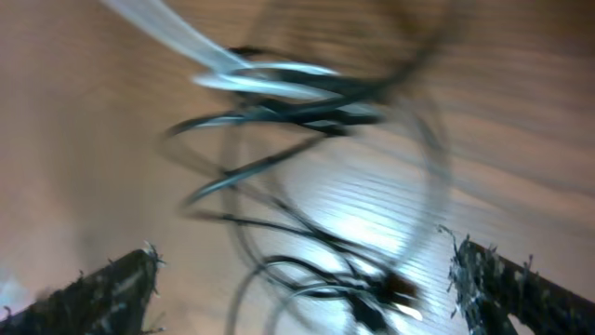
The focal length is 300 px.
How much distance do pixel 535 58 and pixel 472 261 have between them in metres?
0.135

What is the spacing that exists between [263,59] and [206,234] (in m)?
0.182

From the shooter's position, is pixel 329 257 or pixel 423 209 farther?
pixel 329 257

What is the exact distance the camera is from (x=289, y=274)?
0.262 meters

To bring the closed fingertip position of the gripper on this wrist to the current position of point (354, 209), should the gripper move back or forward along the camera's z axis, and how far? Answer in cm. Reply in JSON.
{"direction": "forward", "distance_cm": 12.8}

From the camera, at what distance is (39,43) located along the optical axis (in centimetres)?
42.2

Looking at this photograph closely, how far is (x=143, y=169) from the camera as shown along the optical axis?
345mm

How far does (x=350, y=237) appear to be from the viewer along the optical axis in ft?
0.746

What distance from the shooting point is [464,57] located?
17.3 centimetres

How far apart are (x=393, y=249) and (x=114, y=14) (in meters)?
0.369

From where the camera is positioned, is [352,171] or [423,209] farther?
[352,171]

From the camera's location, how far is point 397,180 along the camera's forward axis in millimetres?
203

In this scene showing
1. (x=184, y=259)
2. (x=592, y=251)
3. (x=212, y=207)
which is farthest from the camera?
(x=184, y=259)

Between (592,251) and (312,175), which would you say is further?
(312,175)

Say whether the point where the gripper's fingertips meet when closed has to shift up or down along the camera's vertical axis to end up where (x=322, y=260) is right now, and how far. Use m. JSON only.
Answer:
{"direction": "down", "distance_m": 0.041}

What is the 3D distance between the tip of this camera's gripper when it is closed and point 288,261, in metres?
0.173

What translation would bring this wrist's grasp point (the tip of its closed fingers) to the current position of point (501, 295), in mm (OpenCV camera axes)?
(51, -3, -22)

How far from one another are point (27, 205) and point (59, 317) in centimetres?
64.6

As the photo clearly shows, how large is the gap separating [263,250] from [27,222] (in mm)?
544

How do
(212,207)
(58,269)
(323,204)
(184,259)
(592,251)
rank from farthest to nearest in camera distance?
(58,269) > (184,259) > (212,207) > (323,204) > (592,251)

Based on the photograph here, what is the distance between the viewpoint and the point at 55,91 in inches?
16.61

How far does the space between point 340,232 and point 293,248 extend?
1.90 inches

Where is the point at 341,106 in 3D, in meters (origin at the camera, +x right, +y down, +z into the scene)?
(0.033, -0.042, 0.215)

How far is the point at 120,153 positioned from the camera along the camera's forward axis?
363mm

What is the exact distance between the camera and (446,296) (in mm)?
199

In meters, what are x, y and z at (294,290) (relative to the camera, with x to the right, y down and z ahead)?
(0.000, 0.109, 0.263)

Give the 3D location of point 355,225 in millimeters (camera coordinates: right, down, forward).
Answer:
(45, 44, 224)
